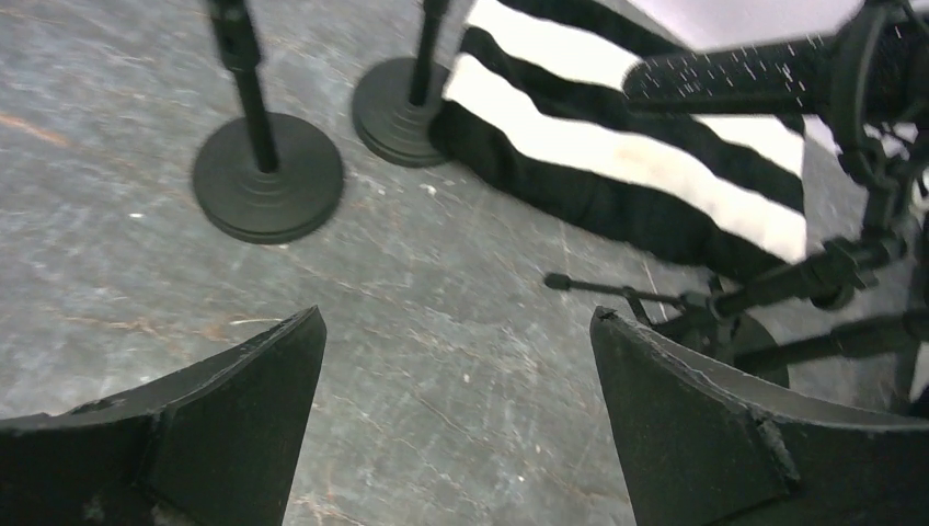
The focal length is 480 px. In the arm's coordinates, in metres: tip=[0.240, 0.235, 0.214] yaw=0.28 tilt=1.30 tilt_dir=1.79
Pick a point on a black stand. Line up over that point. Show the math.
Black stand: at (268, 170)
Where the gripper would land: (398, 400)
Offset right in the picture ≈ -0.108 m
Offset up in the picture ≈ 0.158 m
Picture right, in the arm's axes = (cos(yaw), sin(yaw)) = (cos(0.28), sin(0.28)) = (0.961, 0.276)
Picture up, in the arm's axes = (-sin(yaw), cos(yaw)) = (-0.276, 0.961)
Move = offset right × picture right + offset up × picture up = -0.108 × (0.961, 0.276) + 0.158 × (-0.276, 0.961) = (-0.147, 0.122) m
New position = tip + move = (0.240, 0.235) + (-0.147, 0.122) = (0.093, 0.357) m
Length of the move = √((-0.147)² + 0.122²) = 0.191 m
Lined up before the move (within 0.02 m)? 0.191 ≥ 0.02, so no
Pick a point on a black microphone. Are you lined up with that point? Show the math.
Black microphone: at (769, 79)
Where the gripper would land: (398, 400)
Offset right in the picture ≈ 0.164 m
Offset up in the picture ≈ 0.138 m
Picture right, in the arm's axes = (cos(yaw), sin(yaw)) = (cos(0.28), sin(0.28)) = (0.961, 0.276)
Picture up, in the arm's axes = (-sin(yaw), cos(yaw)) = (-0.276, 0.961)
Move = offset right × picture right + offset up × picture up = 0.164 × (0.961, 0.276) + 0.138 × (-0.276, 0.961) = (0.120, 0.178) m
New position = tip + move = (0.240, 0.235) + (0.120, 0.178) = (0.360, 0.413) m
Length of the move = √(0.120² + 0.178²) = 0.215 m
Lined up (within 0.02 m)? 0.215 ≥ 0.02, so no
